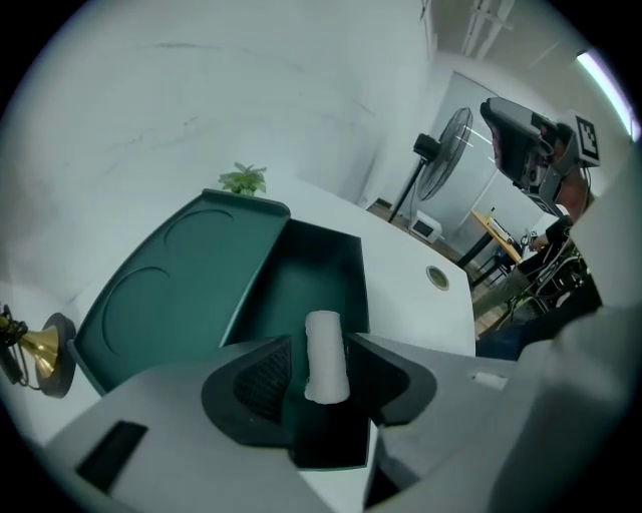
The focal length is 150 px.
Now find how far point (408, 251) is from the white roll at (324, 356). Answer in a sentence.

The white roll at (324, 356) and point (408, 251) sit about 11.8 inches from each other.

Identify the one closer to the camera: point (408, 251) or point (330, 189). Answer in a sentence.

Of point (408, 251) and point (330, 189), the lower depth value goes to point (408, 251).

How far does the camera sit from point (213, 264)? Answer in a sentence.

From the viewpoint of this photo, point (213, 264) is 4.8 inches away.

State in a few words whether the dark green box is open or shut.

Open, with its lid aside

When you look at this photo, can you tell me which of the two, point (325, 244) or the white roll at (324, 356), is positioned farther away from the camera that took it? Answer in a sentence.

Of point (325, 244) and the white roll at (324, 356), the more remote from the camera is point (325, 244).

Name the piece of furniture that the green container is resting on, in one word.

Table

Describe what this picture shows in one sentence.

A gripper holds a white cylindrical roll over an open dark green box on a white table, with a small plant, a brass-coloured object, a fan and a person in the background.

